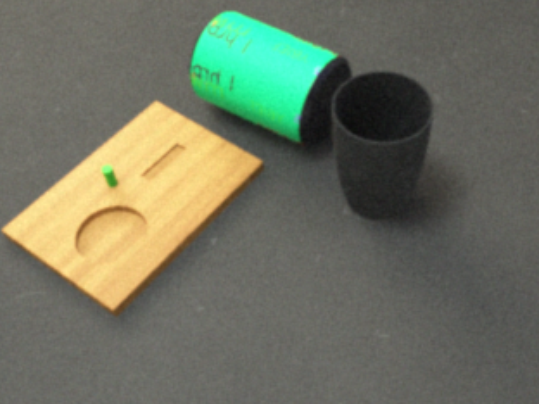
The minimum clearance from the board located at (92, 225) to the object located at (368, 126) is 6.4 cm.
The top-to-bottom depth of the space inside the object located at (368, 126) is 9.2 cm.
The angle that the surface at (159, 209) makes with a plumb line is 90°.
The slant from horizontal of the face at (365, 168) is 88°.
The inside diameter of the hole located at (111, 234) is 5.2 cm.
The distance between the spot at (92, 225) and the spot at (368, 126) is 21.6 cm.
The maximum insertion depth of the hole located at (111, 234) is 0.7 cm.
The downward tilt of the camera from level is 52°.
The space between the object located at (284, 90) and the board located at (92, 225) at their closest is 2.0 cm.
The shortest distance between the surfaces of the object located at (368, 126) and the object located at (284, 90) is 2.9 cm.
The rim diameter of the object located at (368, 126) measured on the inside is 6.4 cm.
